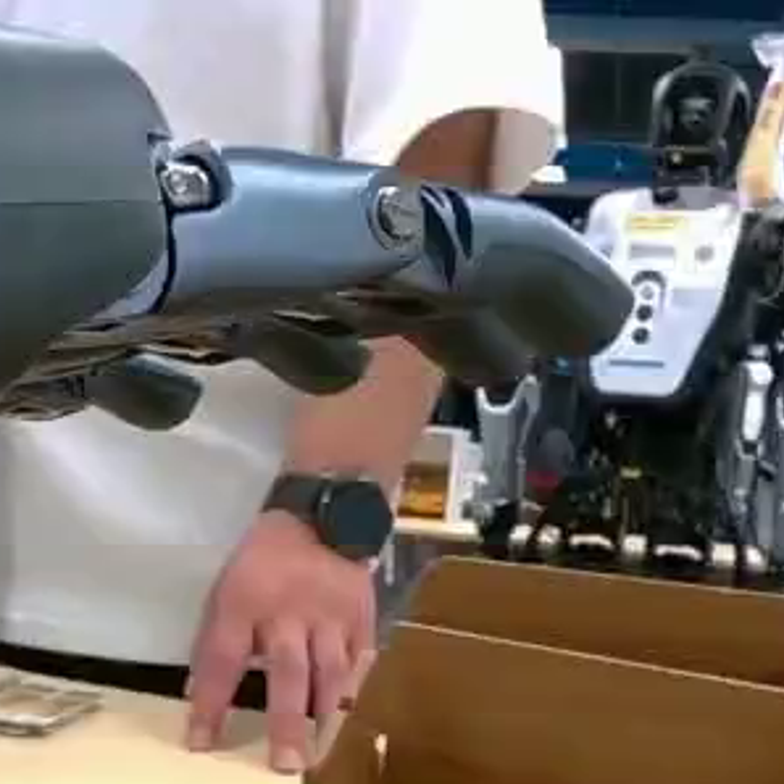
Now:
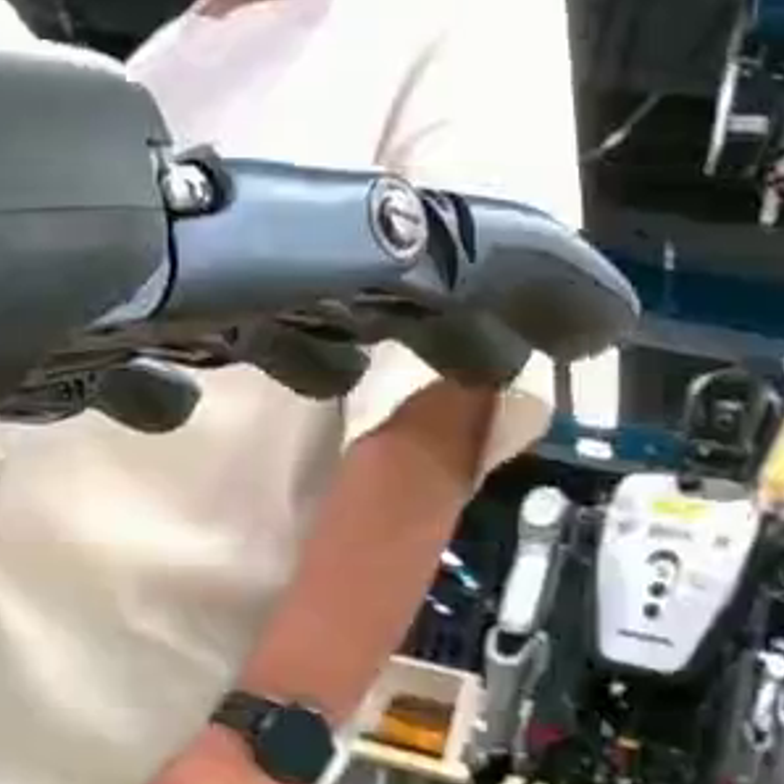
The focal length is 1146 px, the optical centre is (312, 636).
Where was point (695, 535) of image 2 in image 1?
[677, 249]
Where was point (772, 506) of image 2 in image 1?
[753, 206]
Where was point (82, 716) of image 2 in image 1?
[136, 525]
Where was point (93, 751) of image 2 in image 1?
[153, 558]
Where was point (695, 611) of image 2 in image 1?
[684, 330]
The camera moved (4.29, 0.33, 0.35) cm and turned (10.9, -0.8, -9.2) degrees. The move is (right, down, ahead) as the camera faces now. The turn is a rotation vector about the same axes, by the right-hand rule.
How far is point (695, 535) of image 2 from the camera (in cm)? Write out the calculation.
Match in image 1: (677, 249)
Lens distortion: small
Without the rotation = (677, 249) rotated by (-10.9, 0.8, 9.2) degrees = (718, 539)
Disparity in x = 718 - 695 = 23 px
Pixels from centre = 718 - 312 = 406 px
Depth = (focal length × move right - pixels from centre × move ahead) / disparity = (1146 × 4.29 - 406 × 0.35) / 23 = (4916.34 - 142.1) / 23 = 4774.24 / 23 = 207.6 cm
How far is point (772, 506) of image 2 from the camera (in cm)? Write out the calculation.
Match in image 1: (753, 206)
Lens distortion: small
Without the rotation = (753, 206) rotated by (-10.9, 0.8, 9.2) degrees = (795, 511)
Disparity in x = 795 - 772 = 23 px
Pixels from centre = 795 - 312 = 483 px
Depth = (focal length × move right - pixels from centre × move ahead) / disparity = (1146 × 4.29 - 483 × 0.35) / 23 = (4916.34 - 169.05) / 23 = 4747.29 / 23 = 206.4 cm
